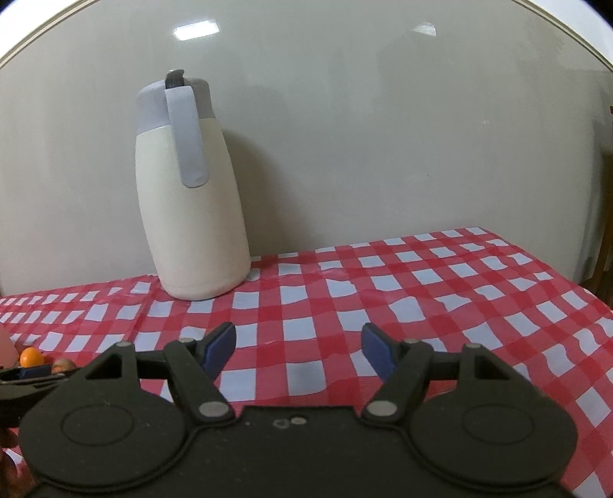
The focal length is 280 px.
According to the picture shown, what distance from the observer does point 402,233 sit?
1.520ft

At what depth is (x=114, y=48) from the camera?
29.5cm

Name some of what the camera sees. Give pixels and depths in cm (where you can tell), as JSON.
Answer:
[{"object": "red-and-white checked cloth", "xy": [384, 291], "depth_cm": 30.5}, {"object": "brown fruit", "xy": [62, 363]}]

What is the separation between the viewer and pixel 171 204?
284mm

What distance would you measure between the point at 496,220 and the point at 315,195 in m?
0.37

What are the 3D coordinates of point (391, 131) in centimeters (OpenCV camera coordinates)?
(14.7, -20.1, 39.8)

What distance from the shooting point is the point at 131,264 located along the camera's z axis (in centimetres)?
44.7

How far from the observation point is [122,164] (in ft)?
1.24

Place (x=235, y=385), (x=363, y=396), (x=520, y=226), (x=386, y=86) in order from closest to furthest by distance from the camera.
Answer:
1. (x=363, y=396)
2. (x=235, y=385)
3. (x=386, y=86)
4. (x=520, y=226)

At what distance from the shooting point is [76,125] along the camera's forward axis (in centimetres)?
33.8

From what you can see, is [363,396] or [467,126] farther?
[467,126]

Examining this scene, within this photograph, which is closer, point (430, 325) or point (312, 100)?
point (430, 325)

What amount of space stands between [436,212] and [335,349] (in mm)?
345

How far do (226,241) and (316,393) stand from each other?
203mm

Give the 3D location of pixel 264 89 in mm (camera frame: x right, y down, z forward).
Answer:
(-48, -247, 361)

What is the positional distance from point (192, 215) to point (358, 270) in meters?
0.21

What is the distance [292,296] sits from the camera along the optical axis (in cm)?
32.0

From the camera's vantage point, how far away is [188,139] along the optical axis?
0.23m
